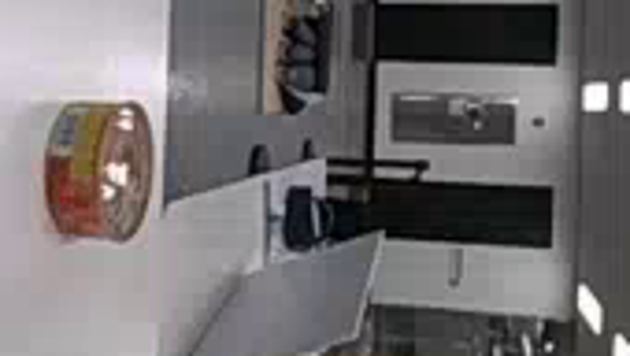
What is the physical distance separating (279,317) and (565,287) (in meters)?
10.093

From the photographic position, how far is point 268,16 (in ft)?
15.166

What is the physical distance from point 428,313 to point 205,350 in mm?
10079

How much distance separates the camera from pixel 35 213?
403 millimetres

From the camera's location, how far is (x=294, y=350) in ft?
3.048

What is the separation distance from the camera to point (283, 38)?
4.969 metres

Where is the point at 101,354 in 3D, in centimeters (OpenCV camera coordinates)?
(-13.1, 10.7, 50.3)

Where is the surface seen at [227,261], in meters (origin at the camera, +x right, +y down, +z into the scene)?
(-0.131, 0.122, 1.214)

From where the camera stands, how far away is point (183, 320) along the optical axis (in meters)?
1.022

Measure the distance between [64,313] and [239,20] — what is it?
3.720 metres

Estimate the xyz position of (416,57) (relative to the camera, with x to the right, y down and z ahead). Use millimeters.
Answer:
(1325, -1595, 10496)

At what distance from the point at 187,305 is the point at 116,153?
65.8 centimetres

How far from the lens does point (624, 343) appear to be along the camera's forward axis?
7.698 metres

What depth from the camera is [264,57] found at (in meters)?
4.587

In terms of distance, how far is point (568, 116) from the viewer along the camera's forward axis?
1026.2 centimetres

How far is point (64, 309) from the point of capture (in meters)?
0.446

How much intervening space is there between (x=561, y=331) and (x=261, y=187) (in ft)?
32.659

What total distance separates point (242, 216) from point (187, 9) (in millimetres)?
2232
